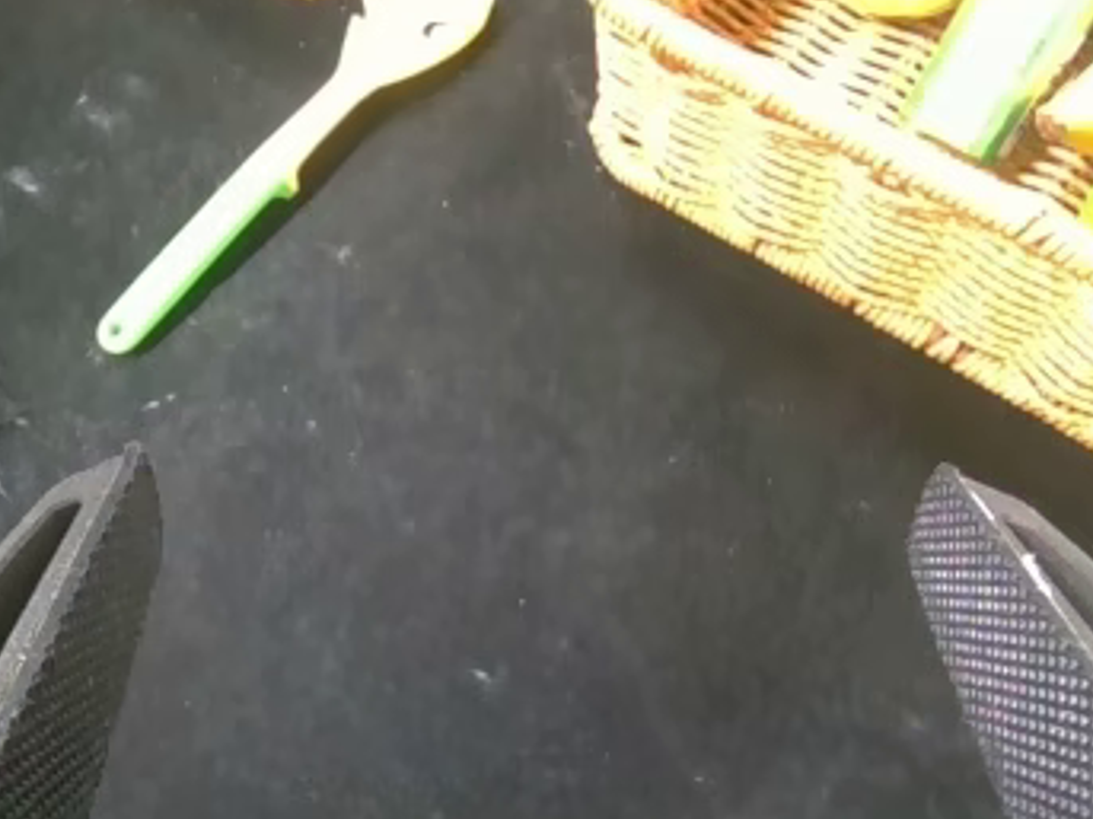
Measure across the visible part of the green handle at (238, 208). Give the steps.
True size ≈ 11.3 cm
Edge pixels: (101, 346), (351, 96)
Size in the image = sqrt((351 - 101)^2 + (346 - 96)^2) = 354 px
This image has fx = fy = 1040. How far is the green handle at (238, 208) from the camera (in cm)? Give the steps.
Depth = focal length * true size / size in the image = 1040 * 11.3 / 354 = 33.2 cm
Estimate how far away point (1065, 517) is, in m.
0.260
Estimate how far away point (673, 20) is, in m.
0.247
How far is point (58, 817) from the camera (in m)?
0.093
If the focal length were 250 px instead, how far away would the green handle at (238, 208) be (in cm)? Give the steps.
Depth = focal length * true size / size in the image = 250 * 11.3 / 354 = 8.0 cm
